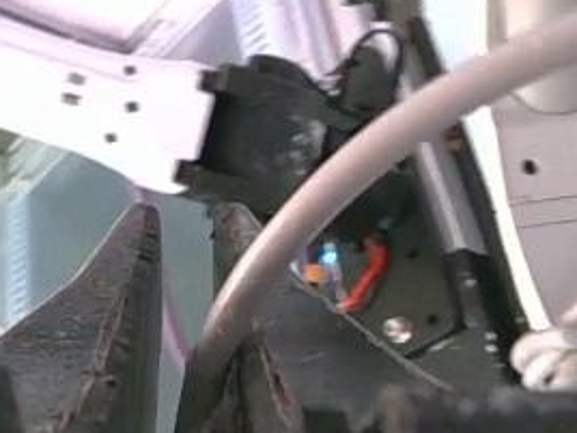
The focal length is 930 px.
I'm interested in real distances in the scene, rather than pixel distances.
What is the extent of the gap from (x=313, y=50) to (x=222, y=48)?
10.9cm

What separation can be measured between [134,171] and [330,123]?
0.139 m

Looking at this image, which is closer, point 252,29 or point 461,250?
point 461,250

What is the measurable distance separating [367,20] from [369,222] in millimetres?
149

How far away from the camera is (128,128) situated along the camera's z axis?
0.458m

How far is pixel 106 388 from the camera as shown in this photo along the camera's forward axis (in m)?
0.078

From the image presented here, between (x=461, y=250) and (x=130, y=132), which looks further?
(x=461, y=250)

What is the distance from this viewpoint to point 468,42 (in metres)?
0.548

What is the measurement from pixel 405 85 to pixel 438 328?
6.14 inches

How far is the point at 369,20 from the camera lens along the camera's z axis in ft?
2.021

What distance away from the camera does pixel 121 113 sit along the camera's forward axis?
457 millimetres

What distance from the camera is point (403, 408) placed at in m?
0.037

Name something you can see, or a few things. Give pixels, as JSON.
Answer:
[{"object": "grey cable", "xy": [386, 130]}]

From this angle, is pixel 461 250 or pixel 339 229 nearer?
pixel 461 250

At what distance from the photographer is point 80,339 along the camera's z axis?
8.9 centimetres

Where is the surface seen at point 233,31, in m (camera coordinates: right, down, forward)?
(-0.045, -0.148, 0.732)

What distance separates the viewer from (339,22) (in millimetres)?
641

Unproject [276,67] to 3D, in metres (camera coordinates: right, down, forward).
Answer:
(-0.007, -0.077, 0.479)
